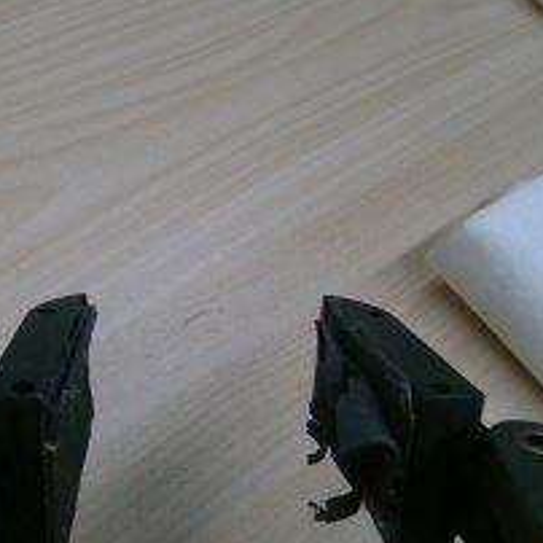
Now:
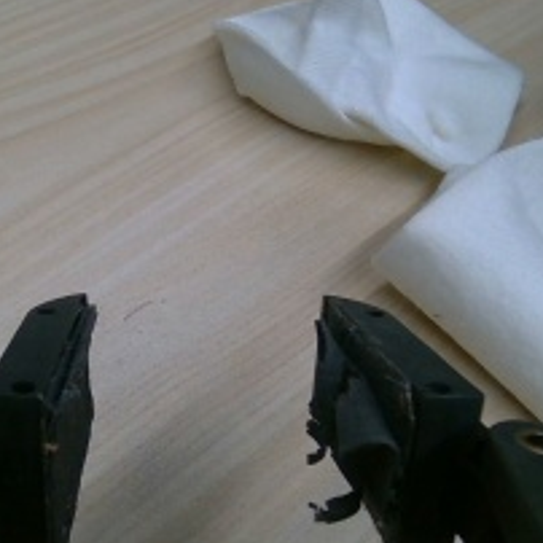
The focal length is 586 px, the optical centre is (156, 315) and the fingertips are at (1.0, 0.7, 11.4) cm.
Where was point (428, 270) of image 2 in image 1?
[480, 266]
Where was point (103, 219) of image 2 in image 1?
[162, 227]
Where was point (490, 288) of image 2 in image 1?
[540, 288]
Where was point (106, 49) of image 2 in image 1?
[166, 60]
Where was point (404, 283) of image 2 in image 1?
[455, 277]
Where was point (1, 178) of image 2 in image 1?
[61, 184]
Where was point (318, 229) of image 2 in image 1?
[371, 240]
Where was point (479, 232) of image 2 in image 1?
[535, 235]
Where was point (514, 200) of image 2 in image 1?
out of view
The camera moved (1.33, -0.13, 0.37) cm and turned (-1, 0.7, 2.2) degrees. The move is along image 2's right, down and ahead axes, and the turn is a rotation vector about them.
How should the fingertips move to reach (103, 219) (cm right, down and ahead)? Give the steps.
Match in image 1: (162, 227)
Lens distortion: small
Without the rotation = (162, 227) rotated by (1, -0.7, -2.2) degrees = (151, 216)
Shift in x = 151 − 103 = 48 px
Pixels from centre = 151 − 156 = -5 px
Depth = (focal length × move right − pixels from centre × move ahead) / shift = (586 × 1.33 − (-5) × 0.37) / 48 = (779.38 − (-1.85)) / 48 = 781.23 / 48 = 16.3 cm
Right of the camera = (x − centre x) × depth / focal length = (103 − 156) × 16.3 / 586 = -1.5 cm
Down from the camera = (y − centre y) × depth / focal length = (219 − 315) × 16.3 / 586 = -2.7 cm
From the fingertips = (right, down, depth) − fingertips = (-1.5, -2.7, 16.3) − (1.0, 0.7, 11.4) = (-2.5, -3.4, 4.9) cm
Between the fingers? no
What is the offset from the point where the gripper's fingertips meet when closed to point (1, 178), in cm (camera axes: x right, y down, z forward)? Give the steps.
Match in image 1: (61, 184)
Lens distortion: small
Without the rotation = (61, 184) rotated by (1, -0.7, -2.2) degrees = (48, 177)
Shift in x = 48 − 1 = 47 px
Pixels from centre = 48 − 156 = -108 px
Depth = (focal length × move right − pixels from centre × move ahead) / shift = (586 × 1.33 − (-108) × 0.37) / 47 = (779.38 − (-39.96)) / 47 = 819.34 / 47 = 17.4 cm
Right of the camera = (x − centre x) × depth / focal length = (1 − 156) × 17.4 / 586 = -4.6 cm
Down from the camera = (y − centre y) × depth / focal length = (178 − 315) × 17.4 / 586 = -4.1 cm
From the fingertips = (right, down, depth) − fingertips = (-4.6, -4.1, 17.4) − (1.0, 0.7, 11.4) = (-5.6, -4.8, 6.0) cm
Between the fingers? no
